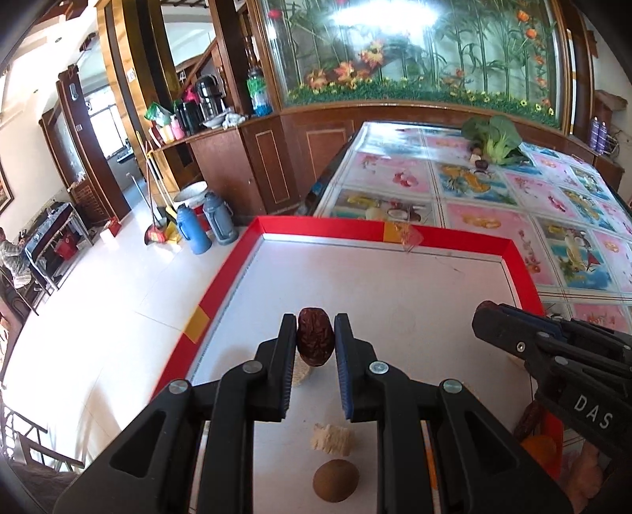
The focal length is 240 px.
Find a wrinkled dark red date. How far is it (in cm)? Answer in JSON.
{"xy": [314, 342], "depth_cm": 10.7}
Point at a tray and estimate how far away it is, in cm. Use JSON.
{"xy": [395, 303], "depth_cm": 16.8}
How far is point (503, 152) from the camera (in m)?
0.307
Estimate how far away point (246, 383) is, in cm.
7.0
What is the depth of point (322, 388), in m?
0.131
